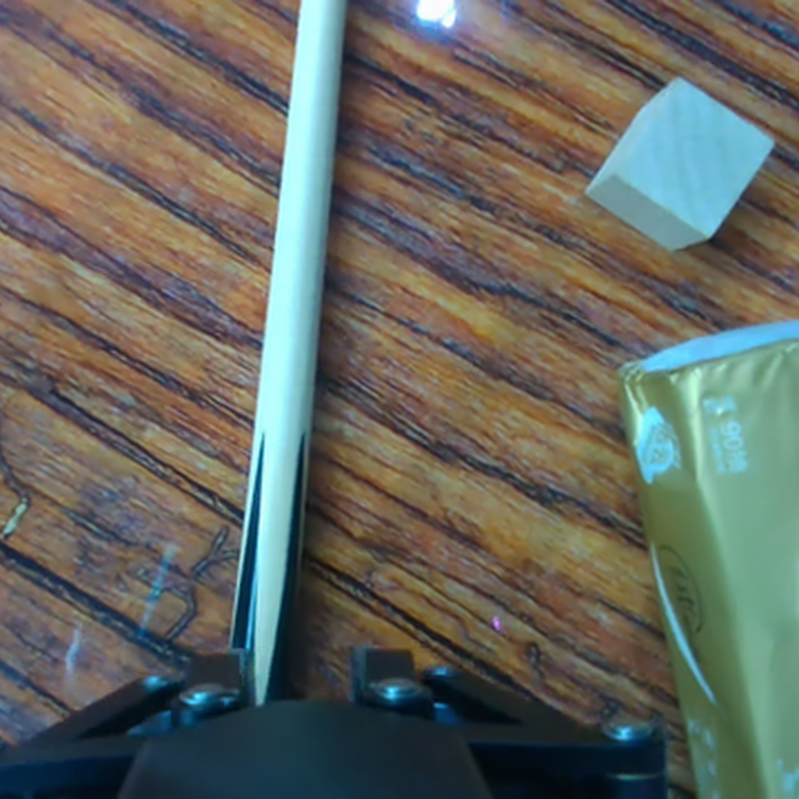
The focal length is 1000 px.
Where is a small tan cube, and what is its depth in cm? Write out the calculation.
Location: (680, 167)
Opposite edges: (639, 230), (722, 104)
Apparent span = sqrt((722 - 639)^2 + (230 - 104)^2) = 151 px
True span ≈ 3.8 cm
Distance = focal length * true span / apparent span = 1000 * 3.8 / 151 = 25.2 cm
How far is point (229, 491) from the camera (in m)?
0.289
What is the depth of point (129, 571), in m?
0.289
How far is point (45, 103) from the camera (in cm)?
28.6
